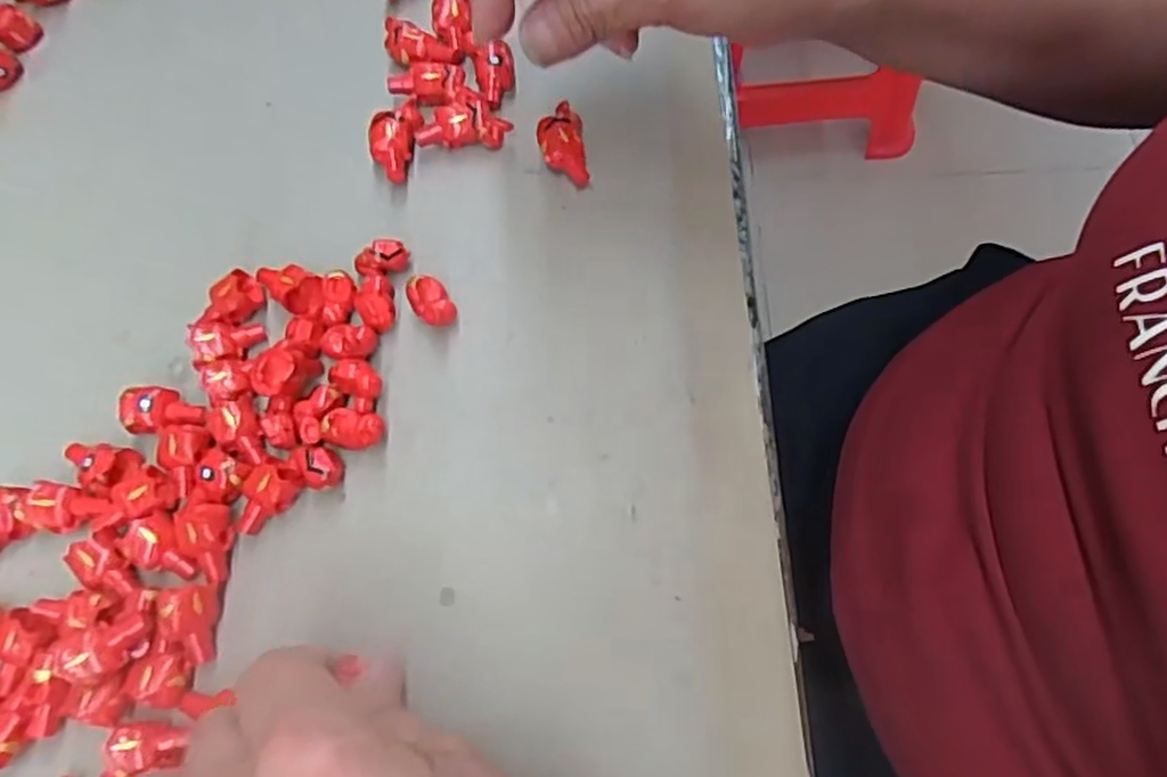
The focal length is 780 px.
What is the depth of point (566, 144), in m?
0.308
